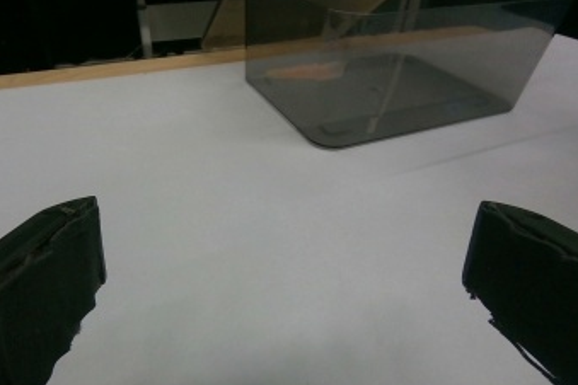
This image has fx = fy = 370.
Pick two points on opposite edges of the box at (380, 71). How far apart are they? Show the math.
Real size: about 25.5 cm
Edge pixels: (246, 71), (532, 71)
Size in pixels = 532 - 246 = 286 px
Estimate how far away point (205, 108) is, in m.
0.337
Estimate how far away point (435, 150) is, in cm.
29.2
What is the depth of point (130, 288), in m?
0.186
